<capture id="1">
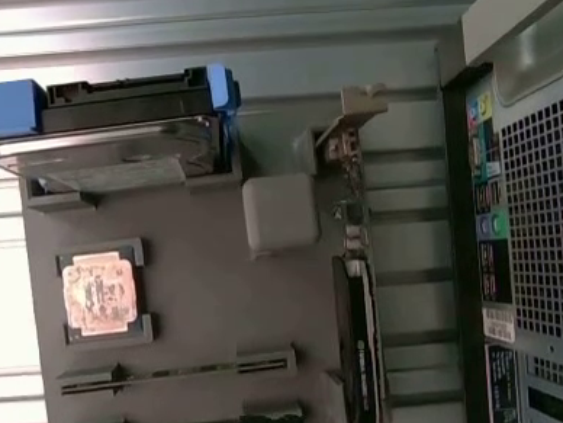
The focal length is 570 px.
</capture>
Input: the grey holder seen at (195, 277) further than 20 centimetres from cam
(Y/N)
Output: Y
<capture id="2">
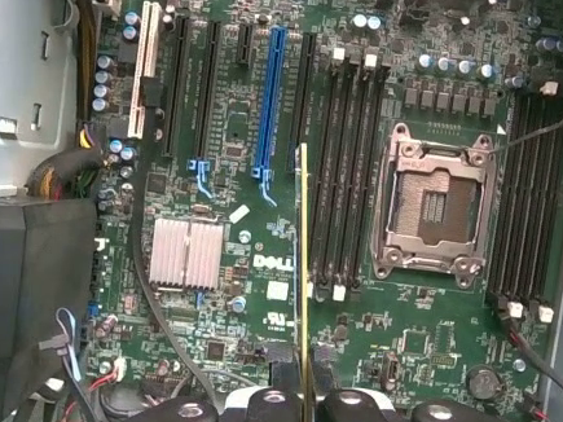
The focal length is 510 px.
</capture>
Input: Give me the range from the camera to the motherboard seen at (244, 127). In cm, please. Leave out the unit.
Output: 33.4
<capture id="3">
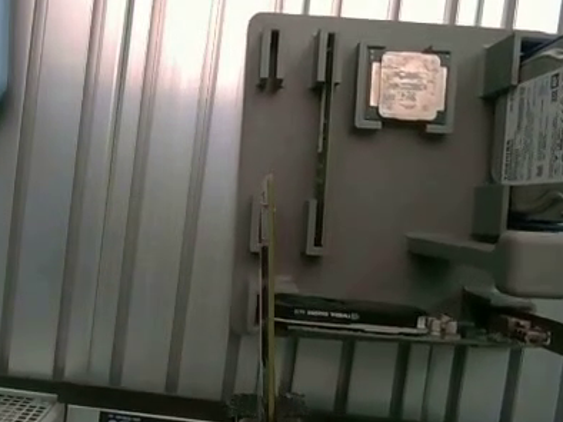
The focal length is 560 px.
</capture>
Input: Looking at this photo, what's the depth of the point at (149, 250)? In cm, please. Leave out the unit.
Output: 37.6
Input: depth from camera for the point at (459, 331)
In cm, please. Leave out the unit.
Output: 32.3
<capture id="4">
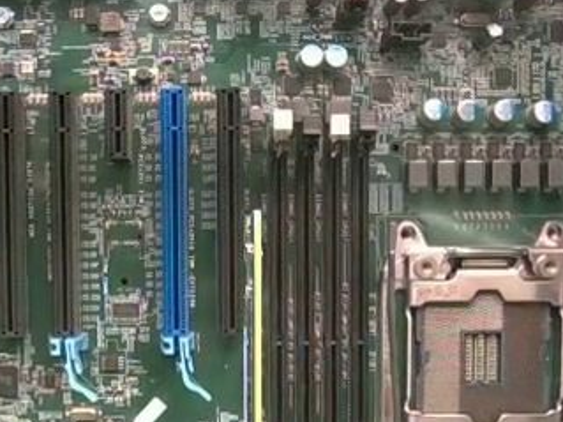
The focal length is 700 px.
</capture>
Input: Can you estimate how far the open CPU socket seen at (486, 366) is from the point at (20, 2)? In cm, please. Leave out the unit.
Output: 22.4
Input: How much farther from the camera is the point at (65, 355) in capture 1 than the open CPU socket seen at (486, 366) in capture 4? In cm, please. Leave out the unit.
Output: 7.1
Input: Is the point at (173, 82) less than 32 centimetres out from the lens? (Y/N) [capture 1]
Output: Y
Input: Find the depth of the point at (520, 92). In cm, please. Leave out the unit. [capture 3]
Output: 34.9
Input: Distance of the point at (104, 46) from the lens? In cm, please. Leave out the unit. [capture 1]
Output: 37.2
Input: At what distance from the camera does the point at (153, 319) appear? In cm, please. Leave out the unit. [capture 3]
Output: 37.7
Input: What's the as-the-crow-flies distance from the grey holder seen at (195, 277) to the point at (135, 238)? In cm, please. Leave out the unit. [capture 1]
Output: 4.3
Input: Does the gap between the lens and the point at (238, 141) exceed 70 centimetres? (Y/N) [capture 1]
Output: N
